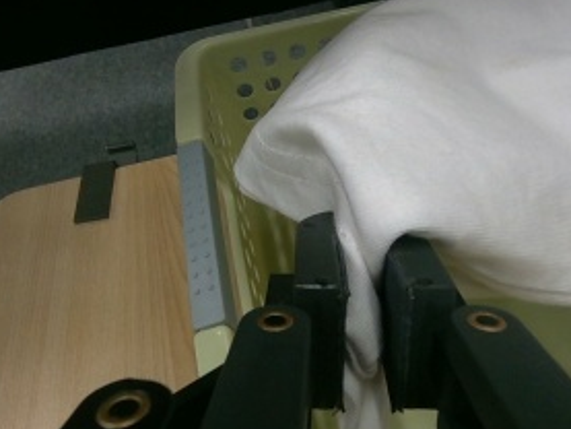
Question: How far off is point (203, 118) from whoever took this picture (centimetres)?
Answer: about 18.8 cm

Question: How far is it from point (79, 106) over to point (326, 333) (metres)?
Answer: about 1.407 m

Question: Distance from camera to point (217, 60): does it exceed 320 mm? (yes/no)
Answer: no

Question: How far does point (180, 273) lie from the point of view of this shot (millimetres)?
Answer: about 242 mm

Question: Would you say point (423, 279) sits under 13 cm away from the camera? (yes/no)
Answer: yes

